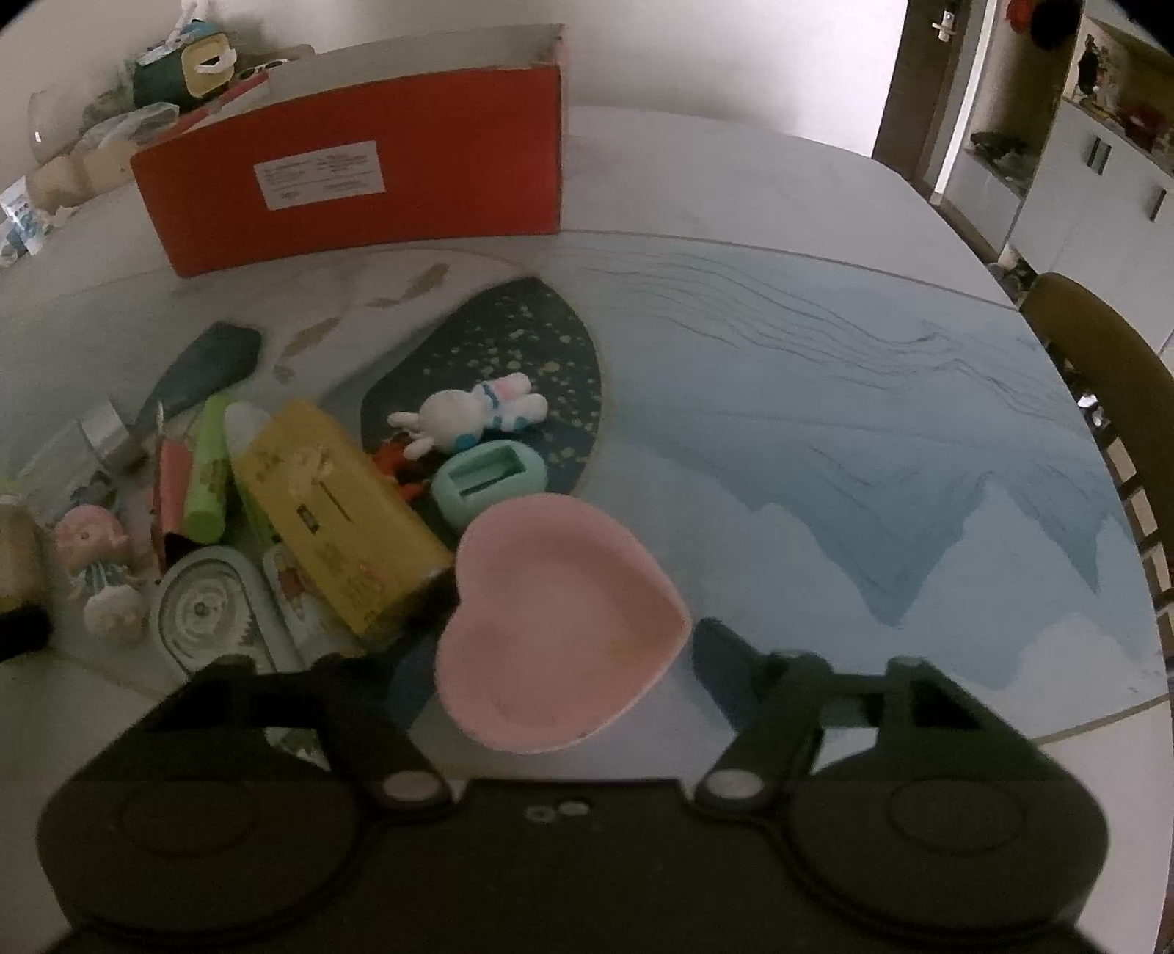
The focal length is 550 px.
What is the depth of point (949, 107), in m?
1.659
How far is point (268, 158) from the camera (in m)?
0.223
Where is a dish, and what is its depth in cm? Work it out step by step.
Pixel: (558, 624)
Edges: (463, 534), (619, 716)
Size in the image = sqrt((619 - 463)^2 + (716 - 534)^2) = 240 px
True size ≈ 6.5 cm
Depth = focal length * true size / size in the image = 550 * 6.5 / 240 = 14.9 cm
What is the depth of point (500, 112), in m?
0.218
